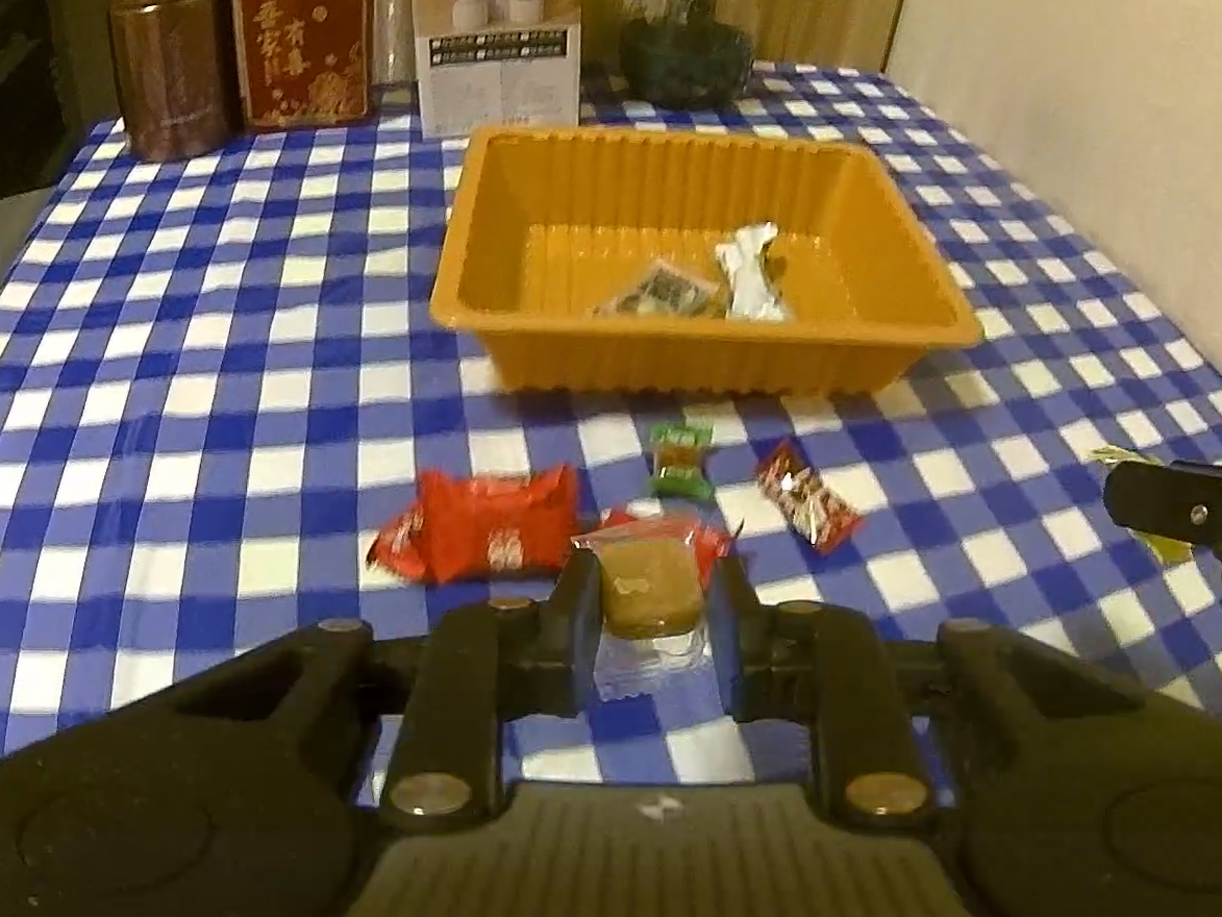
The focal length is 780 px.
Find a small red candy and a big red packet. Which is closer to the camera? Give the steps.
Small red candy: pixel (811, 500), depth ≈ 34.4 cm
Big red packet: pixel (482, 521), depth ≈ 29.8 cm
Depths: 29.8 < 34.4
Answer: big red packet
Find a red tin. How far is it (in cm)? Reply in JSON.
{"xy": [305, 34], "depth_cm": 53.0}
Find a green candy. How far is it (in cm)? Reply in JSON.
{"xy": [682, 459], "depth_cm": 35.5}
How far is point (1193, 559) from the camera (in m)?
0.344
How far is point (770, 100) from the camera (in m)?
0.718
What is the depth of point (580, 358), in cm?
37.5
